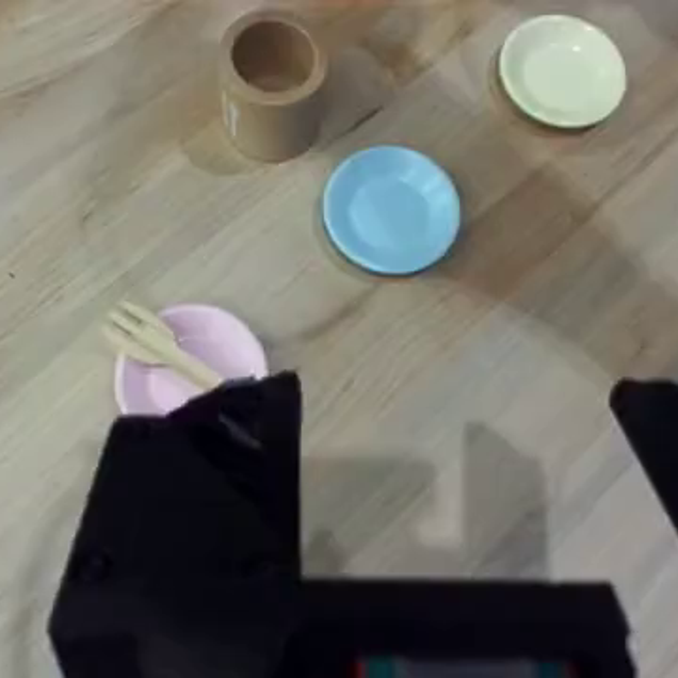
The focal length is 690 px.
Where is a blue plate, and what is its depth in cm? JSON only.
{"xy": [390, 204], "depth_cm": 40.0}
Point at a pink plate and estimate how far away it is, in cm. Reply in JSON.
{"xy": [215, 336], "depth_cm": 36.9}
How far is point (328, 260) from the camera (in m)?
0.39
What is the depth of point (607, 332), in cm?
39.4
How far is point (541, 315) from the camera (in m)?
0.39
